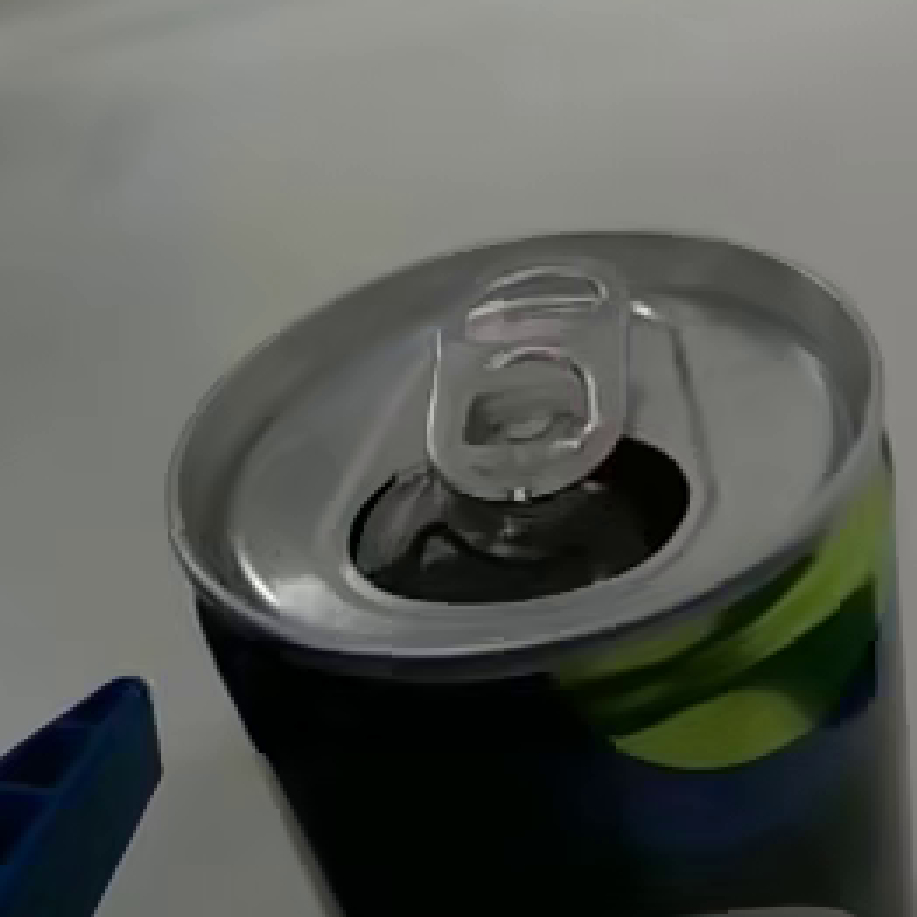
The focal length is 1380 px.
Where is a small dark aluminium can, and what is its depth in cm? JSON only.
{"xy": [582, 666], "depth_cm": 8.3}
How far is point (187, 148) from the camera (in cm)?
43.9
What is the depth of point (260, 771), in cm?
20.9
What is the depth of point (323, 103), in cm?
45.8
